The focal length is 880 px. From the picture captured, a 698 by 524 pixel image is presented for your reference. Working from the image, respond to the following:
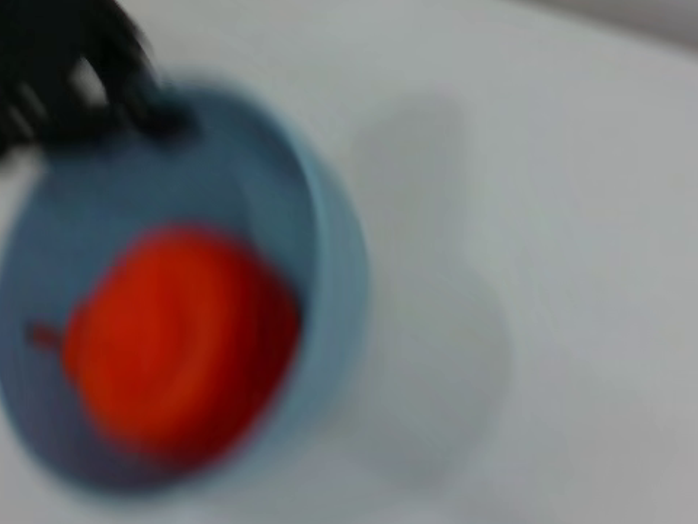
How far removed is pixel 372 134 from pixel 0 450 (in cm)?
22.2

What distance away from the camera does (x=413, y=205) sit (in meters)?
0.403

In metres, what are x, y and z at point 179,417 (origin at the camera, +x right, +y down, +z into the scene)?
(-0.057, 0.052, 0.294)

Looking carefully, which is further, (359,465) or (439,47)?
(439,47)

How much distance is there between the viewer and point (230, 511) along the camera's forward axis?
0.333 meters

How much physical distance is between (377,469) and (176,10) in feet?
1.062

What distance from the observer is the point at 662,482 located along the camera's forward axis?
30.9 cm

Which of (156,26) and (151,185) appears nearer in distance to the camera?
(151,185)

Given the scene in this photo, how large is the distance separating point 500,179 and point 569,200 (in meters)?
0.032

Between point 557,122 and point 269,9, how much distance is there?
0.192m

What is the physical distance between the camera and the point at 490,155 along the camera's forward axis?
0.412m

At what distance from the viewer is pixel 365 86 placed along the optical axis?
1.496 feet

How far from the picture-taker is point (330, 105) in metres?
0.453

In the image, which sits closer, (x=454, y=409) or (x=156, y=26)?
(x=454, y=409)

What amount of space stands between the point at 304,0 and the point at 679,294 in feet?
0.905

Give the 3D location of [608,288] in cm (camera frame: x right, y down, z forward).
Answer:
(10.4, 1.1, 35.8)

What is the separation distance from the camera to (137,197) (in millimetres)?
356

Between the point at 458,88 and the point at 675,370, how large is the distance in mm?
180

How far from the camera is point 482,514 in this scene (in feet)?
1.032

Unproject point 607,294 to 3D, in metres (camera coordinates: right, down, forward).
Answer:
(0.103, 0.013, 0.356)

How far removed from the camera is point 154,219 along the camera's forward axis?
35.9 centimetres
